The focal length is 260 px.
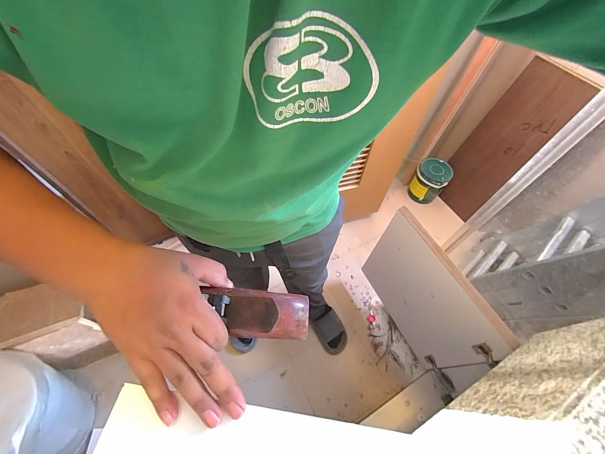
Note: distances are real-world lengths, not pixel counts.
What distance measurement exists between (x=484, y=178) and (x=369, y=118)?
1.483 meters

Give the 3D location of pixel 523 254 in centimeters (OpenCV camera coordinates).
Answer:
(97.2, 12.1, 115.4)

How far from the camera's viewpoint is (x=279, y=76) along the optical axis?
16.5 centimetres

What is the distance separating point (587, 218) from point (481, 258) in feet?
1.407

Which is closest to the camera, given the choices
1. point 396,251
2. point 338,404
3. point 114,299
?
point 114,299

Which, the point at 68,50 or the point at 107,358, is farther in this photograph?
the point at 107,358

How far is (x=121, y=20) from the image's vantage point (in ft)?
0.471

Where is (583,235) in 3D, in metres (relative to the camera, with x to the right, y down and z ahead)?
(0.996, 0.030, 0.928)

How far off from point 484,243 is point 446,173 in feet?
1.356

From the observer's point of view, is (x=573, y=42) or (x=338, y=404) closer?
(x=573, y=42)

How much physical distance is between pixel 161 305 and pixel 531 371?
54.5 centimetres

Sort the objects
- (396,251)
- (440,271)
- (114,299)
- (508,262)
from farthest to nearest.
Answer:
(508,262), (396,251), (440,271), (114,299)

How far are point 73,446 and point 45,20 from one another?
50.24 inches

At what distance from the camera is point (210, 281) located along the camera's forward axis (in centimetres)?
27.6

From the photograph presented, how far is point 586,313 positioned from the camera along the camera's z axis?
472 millimetres

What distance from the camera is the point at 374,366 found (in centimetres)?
107.3

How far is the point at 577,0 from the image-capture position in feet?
0.416

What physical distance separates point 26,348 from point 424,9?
3.863ft

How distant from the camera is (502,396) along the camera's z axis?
1.295ft

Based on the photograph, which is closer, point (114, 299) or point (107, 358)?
point (114, 299)

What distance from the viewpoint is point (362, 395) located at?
1.018 meters

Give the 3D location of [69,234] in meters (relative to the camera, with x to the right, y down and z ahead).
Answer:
(-0.192, 0.006, 0.215)

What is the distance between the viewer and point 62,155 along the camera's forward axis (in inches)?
30.94
